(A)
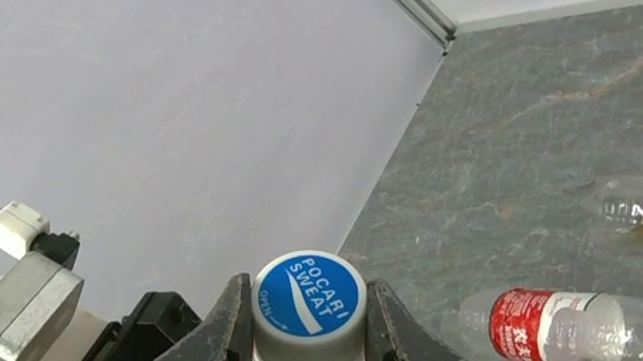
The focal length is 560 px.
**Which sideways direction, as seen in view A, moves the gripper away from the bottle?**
Left.

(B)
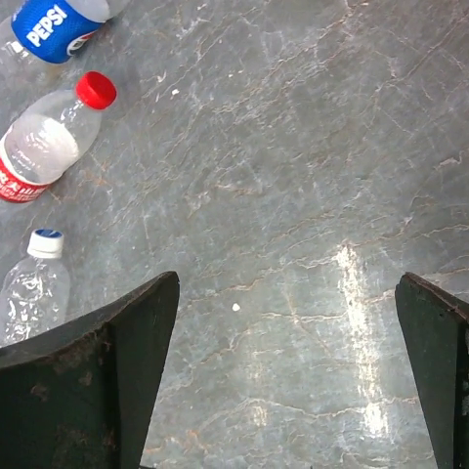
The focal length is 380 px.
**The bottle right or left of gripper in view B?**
Left.

